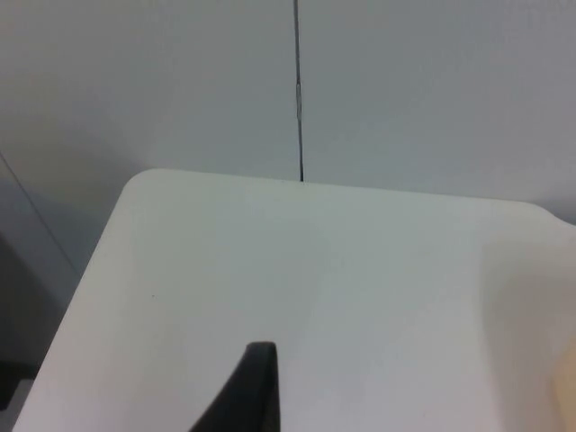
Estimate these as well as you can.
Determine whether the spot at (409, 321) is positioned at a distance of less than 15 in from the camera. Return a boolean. False
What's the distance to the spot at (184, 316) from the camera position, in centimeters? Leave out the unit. 56.6
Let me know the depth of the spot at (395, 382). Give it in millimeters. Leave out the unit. 514
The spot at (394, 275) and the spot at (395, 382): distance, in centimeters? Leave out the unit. 12.0
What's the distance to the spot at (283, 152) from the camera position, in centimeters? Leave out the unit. 64.8
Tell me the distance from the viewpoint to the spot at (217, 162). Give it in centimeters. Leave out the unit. 68.1
